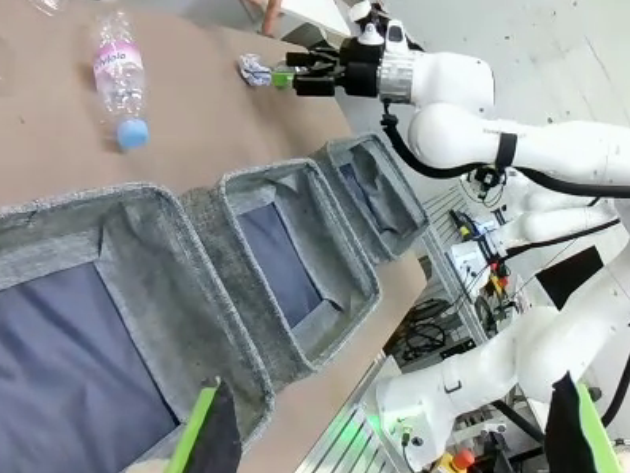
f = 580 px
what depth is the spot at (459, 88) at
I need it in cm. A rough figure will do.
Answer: Approximately 82 cm.
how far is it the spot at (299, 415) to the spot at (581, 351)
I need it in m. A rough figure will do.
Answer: Estimated: 0.51 m.
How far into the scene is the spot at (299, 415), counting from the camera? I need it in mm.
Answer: That's 644 mm.
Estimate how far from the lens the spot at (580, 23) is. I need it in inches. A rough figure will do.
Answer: It's 131 in away.
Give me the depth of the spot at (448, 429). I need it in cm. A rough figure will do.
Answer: Roughly 106 cm.
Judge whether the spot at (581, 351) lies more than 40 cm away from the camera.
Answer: yes
